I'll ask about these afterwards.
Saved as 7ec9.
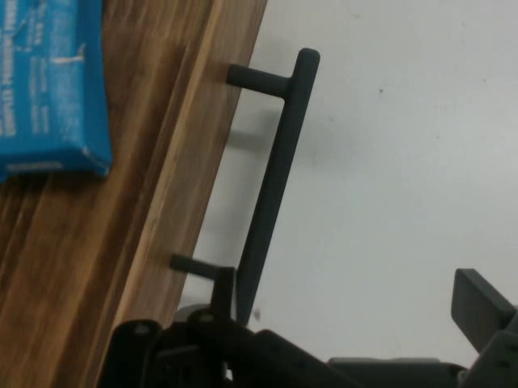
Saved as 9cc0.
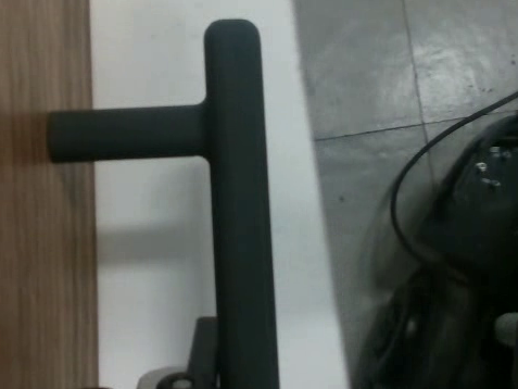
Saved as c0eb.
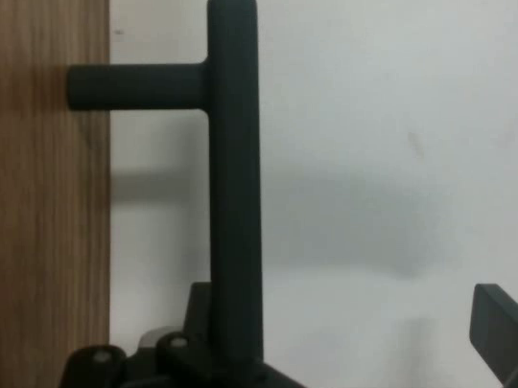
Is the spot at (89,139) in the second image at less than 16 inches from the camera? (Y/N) Y
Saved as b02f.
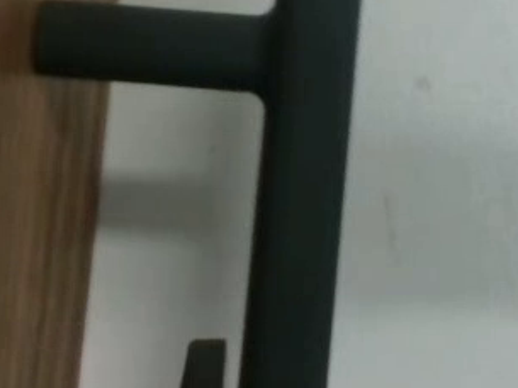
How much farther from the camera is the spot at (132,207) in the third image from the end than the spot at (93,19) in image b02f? 2.4 inches
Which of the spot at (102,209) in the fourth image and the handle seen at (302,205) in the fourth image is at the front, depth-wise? The handle seen at (302,205) in the fourth image
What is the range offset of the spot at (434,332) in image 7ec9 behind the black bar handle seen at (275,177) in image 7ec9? Approximately 2.2 inches
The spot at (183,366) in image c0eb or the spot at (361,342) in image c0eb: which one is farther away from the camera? The spot at (361,342) in image c0eb
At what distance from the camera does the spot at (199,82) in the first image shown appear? Approximately 10.3 inches
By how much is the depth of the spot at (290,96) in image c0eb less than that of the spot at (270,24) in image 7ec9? 6.0 inches
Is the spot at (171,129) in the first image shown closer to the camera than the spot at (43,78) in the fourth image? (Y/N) N
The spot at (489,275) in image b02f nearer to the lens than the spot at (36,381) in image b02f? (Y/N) N
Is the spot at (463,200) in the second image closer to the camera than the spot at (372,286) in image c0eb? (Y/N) N
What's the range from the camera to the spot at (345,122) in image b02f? Approximately 6.8 inches
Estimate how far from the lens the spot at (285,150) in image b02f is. Approximately 6.7 inches
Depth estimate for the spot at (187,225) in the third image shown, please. Approximately 9.7 inches
